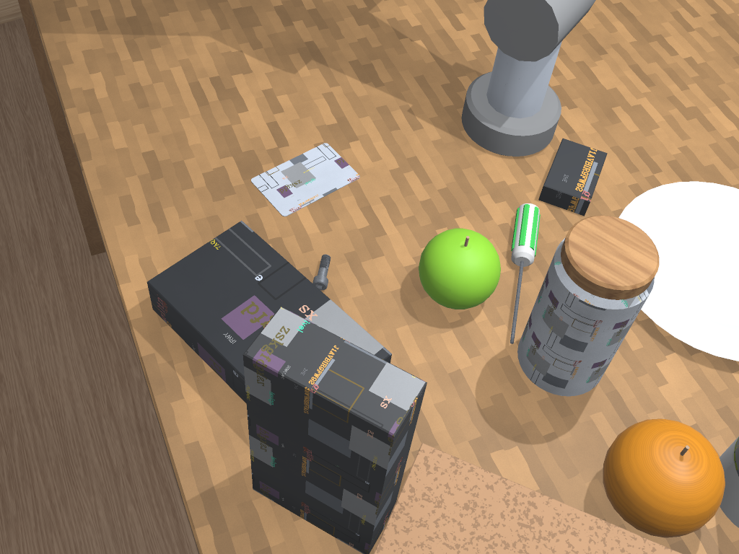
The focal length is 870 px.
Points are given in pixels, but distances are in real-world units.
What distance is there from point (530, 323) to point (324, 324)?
0.155m

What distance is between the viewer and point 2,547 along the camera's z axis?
1.240m

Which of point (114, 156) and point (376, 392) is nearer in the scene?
point (376, 392)

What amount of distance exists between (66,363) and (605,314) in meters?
1.071

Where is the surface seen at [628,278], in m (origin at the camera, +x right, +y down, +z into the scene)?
(0.169, 0.001, 0.569)

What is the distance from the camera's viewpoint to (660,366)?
2.307ft

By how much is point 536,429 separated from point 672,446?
0.363ft

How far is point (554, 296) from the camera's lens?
0.603 metres

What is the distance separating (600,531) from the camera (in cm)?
58.2

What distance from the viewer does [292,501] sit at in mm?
591

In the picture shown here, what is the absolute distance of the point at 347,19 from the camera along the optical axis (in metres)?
0.939

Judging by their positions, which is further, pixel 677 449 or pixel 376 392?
pixel 677 449

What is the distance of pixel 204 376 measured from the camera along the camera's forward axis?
666mm

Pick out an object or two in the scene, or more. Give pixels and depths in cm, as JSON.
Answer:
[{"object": "box", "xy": [573, 177], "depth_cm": 79.4}]

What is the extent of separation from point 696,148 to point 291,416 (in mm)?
557

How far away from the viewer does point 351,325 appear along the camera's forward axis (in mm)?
657

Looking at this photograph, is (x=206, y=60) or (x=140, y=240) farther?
(x=206, y=60)

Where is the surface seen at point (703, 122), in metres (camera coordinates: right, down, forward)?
(0.338, -0.156, 0.883)
